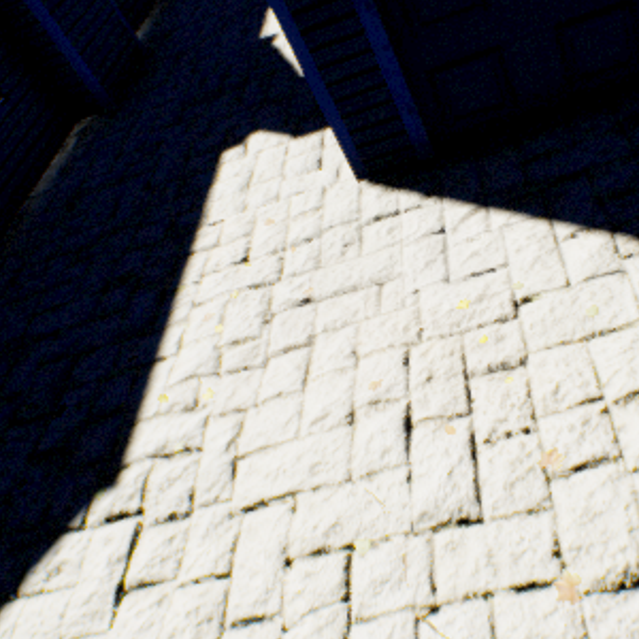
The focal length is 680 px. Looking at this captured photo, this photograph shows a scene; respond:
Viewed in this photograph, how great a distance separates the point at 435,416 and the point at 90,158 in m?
7.13

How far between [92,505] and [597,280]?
378 centimetres

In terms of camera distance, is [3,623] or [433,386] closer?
[433,386]

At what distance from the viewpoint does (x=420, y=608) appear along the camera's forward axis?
3.56 meters

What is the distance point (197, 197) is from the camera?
753cm

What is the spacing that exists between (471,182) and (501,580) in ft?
10.9

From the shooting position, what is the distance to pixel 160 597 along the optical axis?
4.33 m

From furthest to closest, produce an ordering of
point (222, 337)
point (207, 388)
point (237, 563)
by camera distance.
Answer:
point (222, 337), point (207, 388), point (237, 563)

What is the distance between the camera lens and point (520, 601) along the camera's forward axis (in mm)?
3343

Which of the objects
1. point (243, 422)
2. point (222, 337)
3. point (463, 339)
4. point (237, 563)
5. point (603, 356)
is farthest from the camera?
point (222, 337)

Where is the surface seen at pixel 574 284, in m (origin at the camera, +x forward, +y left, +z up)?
(4.42, -1.73, 0.25)

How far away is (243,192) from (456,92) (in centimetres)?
254

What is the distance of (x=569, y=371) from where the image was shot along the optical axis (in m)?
4.01

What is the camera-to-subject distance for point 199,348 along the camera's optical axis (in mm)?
5743

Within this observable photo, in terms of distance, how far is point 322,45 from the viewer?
5.43m

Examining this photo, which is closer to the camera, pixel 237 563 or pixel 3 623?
pixel 237 563

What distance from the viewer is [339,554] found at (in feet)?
13.0

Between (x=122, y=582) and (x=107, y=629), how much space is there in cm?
26

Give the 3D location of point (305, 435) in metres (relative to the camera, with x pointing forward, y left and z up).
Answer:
(4.63, 0.06, -0.73)

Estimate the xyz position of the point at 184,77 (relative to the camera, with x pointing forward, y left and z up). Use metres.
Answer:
(10.32, 2.00, 3.71)

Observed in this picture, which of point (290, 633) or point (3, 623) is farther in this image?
point (3, 623)

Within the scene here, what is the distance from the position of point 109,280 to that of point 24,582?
3047 mm

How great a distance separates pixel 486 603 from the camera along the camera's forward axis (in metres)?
3.41
